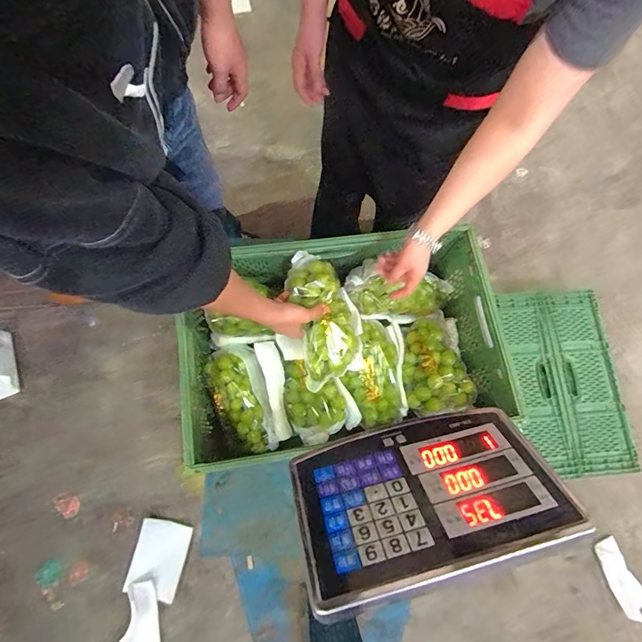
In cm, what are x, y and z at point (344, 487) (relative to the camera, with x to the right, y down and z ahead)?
(2.3, 16.1, 37.3)

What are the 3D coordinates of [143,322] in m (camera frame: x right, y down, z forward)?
(-0.675, 0.007, 1.477)

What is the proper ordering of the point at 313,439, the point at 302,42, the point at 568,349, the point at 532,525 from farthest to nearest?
the point at 568,349 > the point at 313,439 > the point at 302,42 > the point at 532,525

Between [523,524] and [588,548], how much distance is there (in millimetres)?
1204

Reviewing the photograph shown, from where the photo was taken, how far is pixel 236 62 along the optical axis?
22.32 inches

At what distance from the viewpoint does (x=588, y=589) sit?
116.6 centimetres

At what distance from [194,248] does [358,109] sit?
0.545 meters

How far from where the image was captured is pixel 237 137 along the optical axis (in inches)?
61.86

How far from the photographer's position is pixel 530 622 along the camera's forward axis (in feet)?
3.633

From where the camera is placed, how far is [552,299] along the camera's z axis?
140.7 cm

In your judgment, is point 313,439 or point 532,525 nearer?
point 532,525

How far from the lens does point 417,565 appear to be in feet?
1.017

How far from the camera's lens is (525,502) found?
0.347 meters

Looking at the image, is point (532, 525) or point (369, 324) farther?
point (369, 324)

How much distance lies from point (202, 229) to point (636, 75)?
2153 millimetres

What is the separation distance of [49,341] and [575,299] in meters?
1.952

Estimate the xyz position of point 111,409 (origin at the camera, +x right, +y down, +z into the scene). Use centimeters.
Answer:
(-74.9, 31.7, 138.9)

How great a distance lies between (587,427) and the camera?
4.160ft

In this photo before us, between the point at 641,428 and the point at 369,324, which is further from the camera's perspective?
the point at 641,428

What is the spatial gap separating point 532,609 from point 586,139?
182.9 cm

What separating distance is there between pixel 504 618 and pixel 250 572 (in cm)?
73.1

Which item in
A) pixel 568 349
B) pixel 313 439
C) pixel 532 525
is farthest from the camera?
pixel 568 349

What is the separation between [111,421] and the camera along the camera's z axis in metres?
1.386
